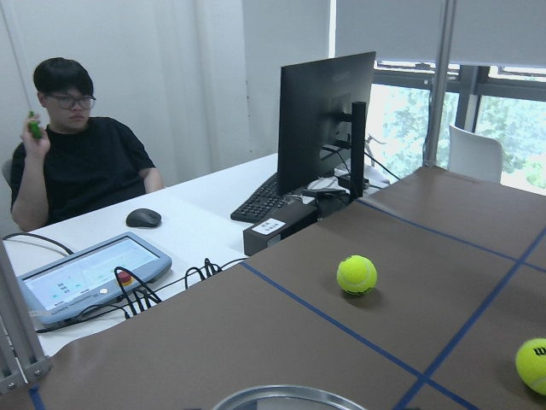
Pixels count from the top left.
Comparing pixel column 432, row 133 and pixel column 184, row 47, the more distant object is pixel column 184, row 47.
From the viewpoint of this photo, pixel column 19, row 317 is 51 centimeters away.
From the lens, pixel column 235, row 248 is about 105 centimeters away.
Depth-wise, pixel column 113, row 167 exceeds pixel column 408, row 181 by 43 centimeters.
The depth of pixel column 133, row 344 is 60 centimeters.
The distance of pixel column 113, row 167 from pixel column 19, row 317 is about 118 centimeters.
